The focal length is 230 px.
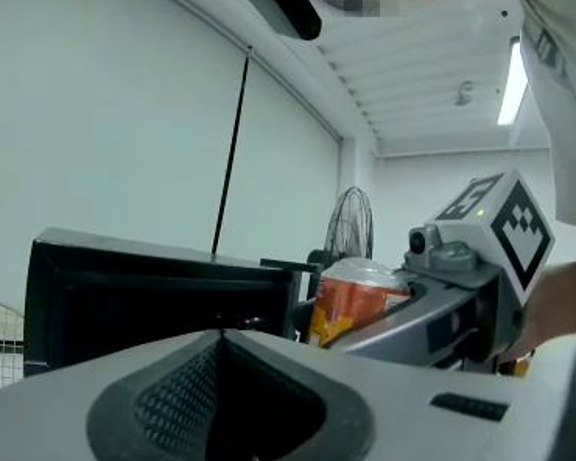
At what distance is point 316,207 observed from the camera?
2.404 meters

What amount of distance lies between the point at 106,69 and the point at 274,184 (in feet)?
4.487

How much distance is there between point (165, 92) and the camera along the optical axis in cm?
103.4

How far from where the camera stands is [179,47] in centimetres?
106.4

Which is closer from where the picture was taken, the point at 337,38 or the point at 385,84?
the point at 337,38

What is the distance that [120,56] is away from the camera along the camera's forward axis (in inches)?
31.32

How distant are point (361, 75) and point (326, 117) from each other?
57.6cm

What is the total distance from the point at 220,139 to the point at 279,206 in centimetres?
73.5

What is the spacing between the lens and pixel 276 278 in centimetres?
35.0

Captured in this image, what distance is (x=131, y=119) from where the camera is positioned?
899 mm

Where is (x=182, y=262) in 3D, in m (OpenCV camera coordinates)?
(-0.107, 0.034, 0.224)

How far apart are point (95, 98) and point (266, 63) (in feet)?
4.616

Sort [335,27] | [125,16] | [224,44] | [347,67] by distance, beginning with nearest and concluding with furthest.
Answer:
[125,16] < [224,44] < [335,27] < [347,67]

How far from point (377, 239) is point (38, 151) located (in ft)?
11.850

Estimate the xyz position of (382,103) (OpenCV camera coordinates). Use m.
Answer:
(1.146, -1.427, 2.552)

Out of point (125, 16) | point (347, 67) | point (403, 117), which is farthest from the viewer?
point (403, 117)

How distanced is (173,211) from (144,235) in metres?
0.214

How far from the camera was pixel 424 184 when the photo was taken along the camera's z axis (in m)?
3.207

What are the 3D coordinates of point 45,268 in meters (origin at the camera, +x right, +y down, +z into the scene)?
(-0.182, 0.033, 0.118)

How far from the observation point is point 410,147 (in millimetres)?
3233

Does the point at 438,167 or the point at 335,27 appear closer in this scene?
the point at 335,27

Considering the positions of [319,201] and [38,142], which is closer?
[38,142]

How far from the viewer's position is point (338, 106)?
7.711 feet
